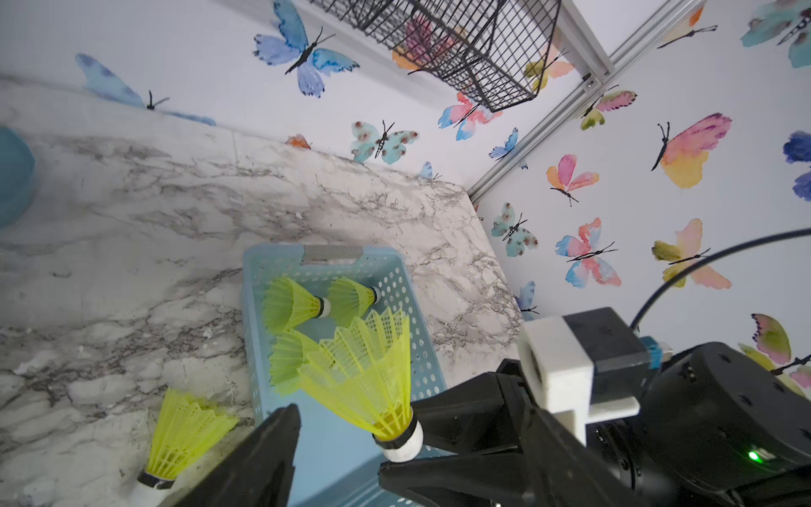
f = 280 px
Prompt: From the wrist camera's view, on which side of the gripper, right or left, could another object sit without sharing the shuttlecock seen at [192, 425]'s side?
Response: Right.

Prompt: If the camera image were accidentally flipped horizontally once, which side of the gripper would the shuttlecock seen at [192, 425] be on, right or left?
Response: Right.

